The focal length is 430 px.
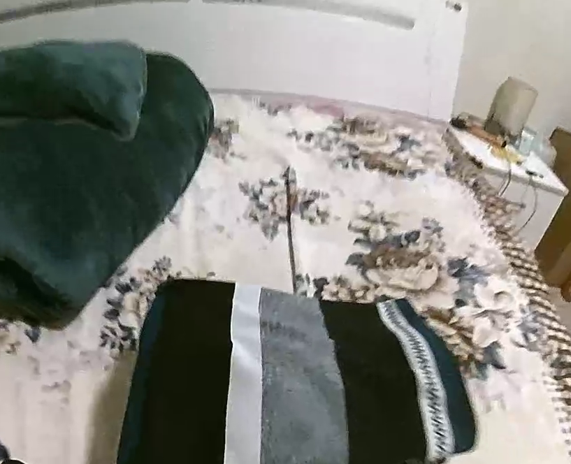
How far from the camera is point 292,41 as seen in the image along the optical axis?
128.9 centimetres

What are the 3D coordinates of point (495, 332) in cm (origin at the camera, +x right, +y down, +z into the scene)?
(35.9, 14.6, 64.7)

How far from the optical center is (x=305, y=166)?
96.9 cm

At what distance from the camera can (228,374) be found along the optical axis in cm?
32.8

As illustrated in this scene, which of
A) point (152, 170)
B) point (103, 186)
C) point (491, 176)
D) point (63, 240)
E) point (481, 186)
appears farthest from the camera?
point (491, 176)

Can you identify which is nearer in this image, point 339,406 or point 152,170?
point 339,406

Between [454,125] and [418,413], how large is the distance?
1402 millimetres

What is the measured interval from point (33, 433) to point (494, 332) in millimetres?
705

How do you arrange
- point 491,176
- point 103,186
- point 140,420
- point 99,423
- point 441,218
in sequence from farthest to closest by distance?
1. point 491,176
2. point 441,218
3. point 103,186
4. point 99,423
5. point 140,420

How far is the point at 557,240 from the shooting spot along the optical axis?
1.525 metres

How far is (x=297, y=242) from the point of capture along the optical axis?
0.750 m

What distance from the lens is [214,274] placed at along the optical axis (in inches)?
25.81

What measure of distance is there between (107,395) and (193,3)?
1199 millimetres

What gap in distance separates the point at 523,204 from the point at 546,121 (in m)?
0.513

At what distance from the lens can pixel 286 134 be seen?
3.594ft

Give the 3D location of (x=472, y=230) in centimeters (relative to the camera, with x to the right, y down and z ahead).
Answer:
(41.1, -2.3, 88.4)

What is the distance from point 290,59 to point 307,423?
1.242 metres

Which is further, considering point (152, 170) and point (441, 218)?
point (441, 218)

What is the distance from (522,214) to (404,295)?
96.6 cm

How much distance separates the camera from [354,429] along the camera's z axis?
0.973ft

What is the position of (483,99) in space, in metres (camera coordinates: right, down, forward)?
(0.773, -0.550, 1.492)

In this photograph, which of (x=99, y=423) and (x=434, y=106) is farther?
(x=434, y=106)

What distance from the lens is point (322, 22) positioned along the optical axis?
126.6cm
